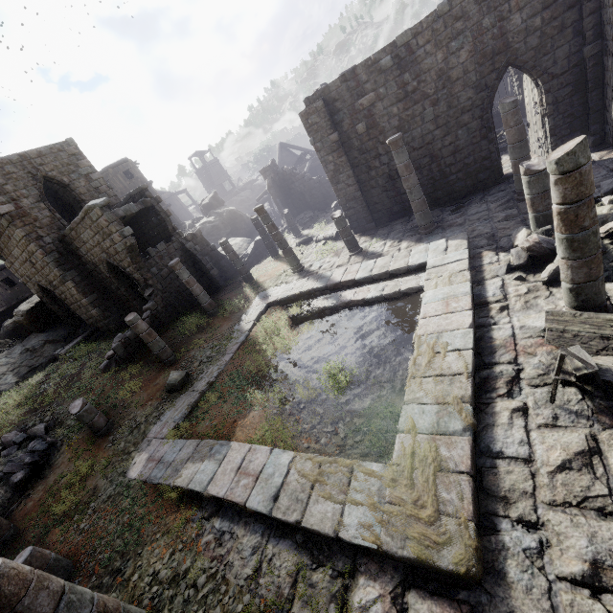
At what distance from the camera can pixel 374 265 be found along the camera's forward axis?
1196 cm

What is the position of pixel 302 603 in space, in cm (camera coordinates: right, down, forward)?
(-6, 442, 455)

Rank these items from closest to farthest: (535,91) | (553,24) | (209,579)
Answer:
1. (209,579)
2. (553,24)
3. (535,91)

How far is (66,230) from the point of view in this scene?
16203 mm

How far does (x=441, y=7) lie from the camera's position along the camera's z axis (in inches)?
425

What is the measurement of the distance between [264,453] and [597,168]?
44.6ft

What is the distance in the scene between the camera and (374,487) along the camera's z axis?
507 centimetres

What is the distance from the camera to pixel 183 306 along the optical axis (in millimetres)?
17453

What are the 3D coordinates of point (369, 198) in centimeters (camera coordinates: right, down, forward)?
(325, -558, 1586)

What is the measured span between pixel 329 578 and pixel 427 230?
11.7 metres

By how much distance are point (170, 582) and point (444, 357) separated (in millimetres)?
6865

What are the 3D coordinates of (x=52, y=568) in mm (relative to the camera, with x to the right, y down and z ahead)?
(-5536, 5702, 6672)

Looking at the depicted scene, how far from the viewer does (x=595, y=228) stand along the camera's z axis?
16.0 ft

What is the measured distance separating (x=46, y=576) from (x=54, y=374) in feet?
48.0

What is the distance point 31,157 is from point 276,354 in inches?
722

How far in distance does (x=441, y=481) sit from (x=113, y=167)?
3851 centimetres

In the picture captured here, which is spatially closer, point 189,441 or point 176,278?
point 189,441

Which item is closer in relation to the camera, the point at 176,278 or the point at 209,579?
the point at 209,579

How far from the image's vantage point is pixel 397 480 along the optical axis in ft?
16.3

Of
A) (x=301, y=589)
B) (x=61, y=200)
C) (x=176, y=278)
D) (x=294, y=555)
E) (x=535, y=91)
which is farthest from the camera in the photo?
(x=61, y=200)

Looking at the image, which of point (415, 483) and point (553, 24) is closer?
point (415, 483)

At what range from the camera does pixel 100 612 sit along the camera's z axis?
14.8 ft

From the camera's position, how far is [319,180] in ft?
85.4
